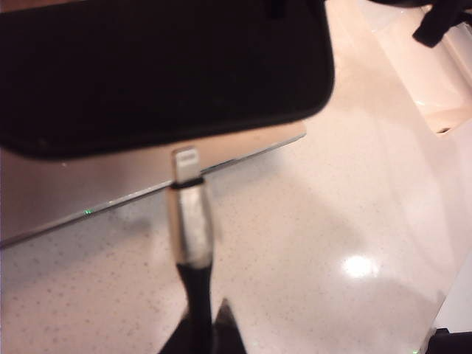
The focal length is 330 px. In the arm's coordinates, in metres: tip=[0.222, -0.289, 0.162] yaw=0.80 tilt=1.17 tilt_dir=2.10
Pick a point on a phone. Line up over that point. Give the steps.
Phone: at (163, 66)
Spot straight below the gripper: (121, 342)
Gap right in the image: about -0.038 m (measured parallel to the ground, though from here the point appears right of the landing spot)
Gap up in the image: about 0.033 m
Image right, in the arm's axes = (cos(yaw), sin(yaw)) = (cos(0.80), sin(0.80)) = (0.697, 0.717)
Image up, in the arm's axes = (-sin(yaw), cos(yaw)) = (-0.717, 0.697)
Move = gap right * image right + gap up * image up = -0.038 * (0.697, 0.717) + 0.033 * (-0.717, 0.697) = (-0.050, -0.004) m
Target = tip + move = (0.222, -0.289) + (-0.050, -0.004) = (0.172, -0.293) m
Distance to move = sqrt((-0.050)^2 + (-0.004)^2) = 0.050 m
Already lined up (within 0.02 m)? 0.050 >= 0.02, so no
